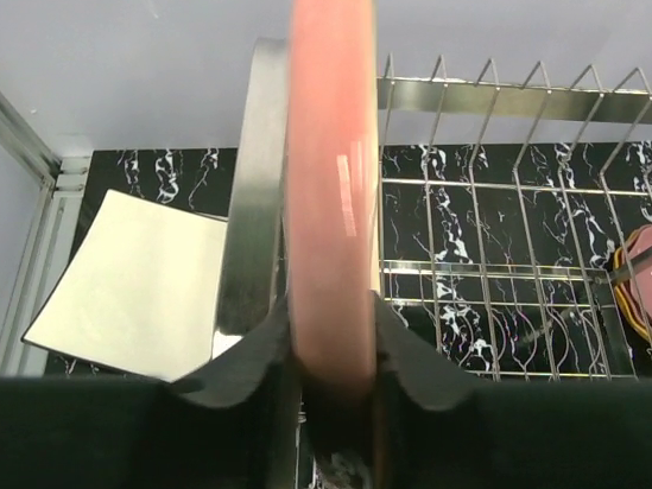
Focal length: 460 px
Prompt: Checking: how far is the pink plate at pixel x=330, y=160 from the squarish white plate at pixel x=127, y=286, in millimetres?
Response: Around 548 mm

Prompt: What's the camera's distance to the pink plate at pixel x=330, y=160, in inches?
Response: Around 3.4 in

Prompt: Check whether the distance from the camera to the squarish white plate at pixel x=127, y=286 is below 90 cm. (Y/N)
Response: Y

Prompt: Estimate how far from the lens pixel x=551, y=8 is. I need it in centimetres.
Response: Around 49.8 cm

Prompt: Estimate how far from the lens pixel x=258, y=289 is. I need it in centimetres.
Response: Around 16.7 cm

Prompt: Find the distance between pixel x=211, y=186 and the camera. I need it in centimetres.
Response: Around 67.2 cm

